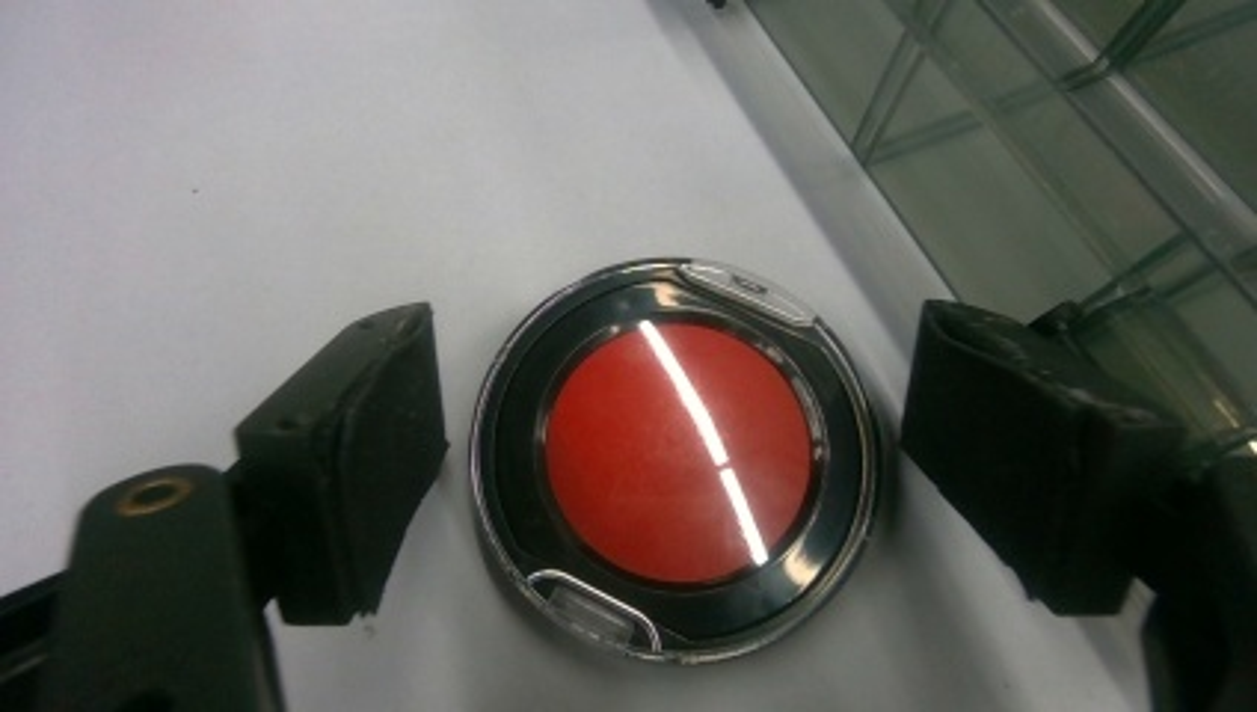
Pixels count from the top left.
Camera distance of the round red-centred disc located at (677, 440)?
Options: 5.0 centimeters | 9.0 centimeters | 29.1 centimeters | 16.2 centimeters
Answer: 9.0 centimeters
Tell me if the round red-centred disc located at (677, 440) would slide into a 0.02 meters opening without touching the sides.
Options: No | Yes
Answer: No
